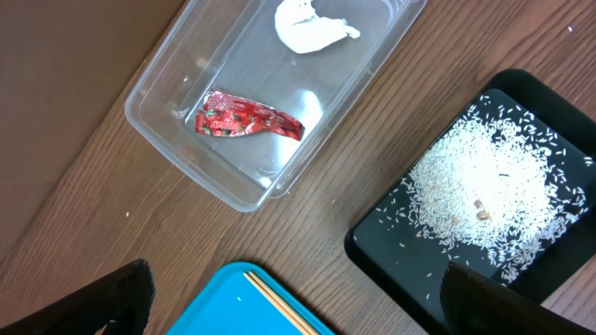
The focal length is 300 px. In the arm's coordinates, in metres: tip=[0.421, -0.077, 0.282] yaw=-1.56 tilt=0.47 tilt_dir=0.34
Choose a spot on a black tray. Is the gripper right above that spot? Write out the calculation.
Black tray: at (375, 250)
Where the gripper would land: (333, 198)
Offset right in the picture ≈ 0.051 m
Offset up in the picture ≈ -0.063 m
Picture right, in the arm's axes = (cos(yaw), sin(yaw)) = (cos(-1.56), sin(-1.56)) = (0.011, -1.000)
Picture up, in the arm's axes = (-sin(yaw), cos(yaw)) = (1.000, 0.011)
Move = offset right * picture right + offset up * picture up = 0.051 * (0.011, -1.000) + (-0.063) * (1.000, 0.011) = (-0.062, -0.052) m
Target = tip + move = (0.421, -0.077) + (-0.062, -0.052) = (0.359, -0.129) m
Distance to move = sqrt((-0.062)^2 + (-0.052)^2) = 0.081 m
Lined up (within 0.02 m)? 0.081 >= 0.02, so no
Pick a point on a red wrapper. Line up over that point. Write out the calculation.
Red wrapper: at (233, 116)
Where the gripper would land: (333, 198)
Offset right in the picture ≈ -0.123 m
Offset up in the picture ≈ 0.100 m
Picture right, in the arm's axes = (cos(yaw), sin(yaw)) = (cos(-1.56), sin(-1.56)) = (0.011, -1.000)
Picture up, in the arm's axes = (-sin(yaw), cos(yaw)) = (1.000, 0.011)
Move = offset right * picture right + offset up * picture up = -0.123 * (0.011, -1.000) + 0.100 * (1.000, 0.011) = (0.099, 0.124) m
Target = tip + move = (0.421, -0.077) + (0.099, 0.124) = (0.520, 0.047) m
Distance to move = sqrt(0.099^2 + 0.124^2) = 0.159 m
Lined up before moving (within 0.02 m)? 0.159 >= 0.02, so no
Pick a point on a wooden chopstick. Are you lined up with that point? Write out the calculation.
Wooden chopstick: at (286, 311)
Where the gripper would land: (333, 198)
Offset right in the picture ≈ -0.058 m
Offset up in the picture ≈ -0.144 m
Picture right, in the arm's axes = (cos(yaw), sin(yaw)) = (cos(-1.56), sin(-1.56)) = (0.011, -1.000)
Picture up, in the arm's axes = (-sin(yaw), cos(yaw)) = (1.000, 0.011)
Move = offset right * picture right + offset up * picture up = -0.058 * (0.011, -1.000) + (-0.144) * (1.000, 0.011) = (-0.145, 0.056) m
Target = tip + move = (0.421, -0.077) + (-0.145, 0.056) = (0.276, -0.021) m
Distance to move = sqrt((-0.145)^2 + 0.056^2) = 0.155 m
Lined up (within 0.02 m)? 0.155 >= 0.02, so no
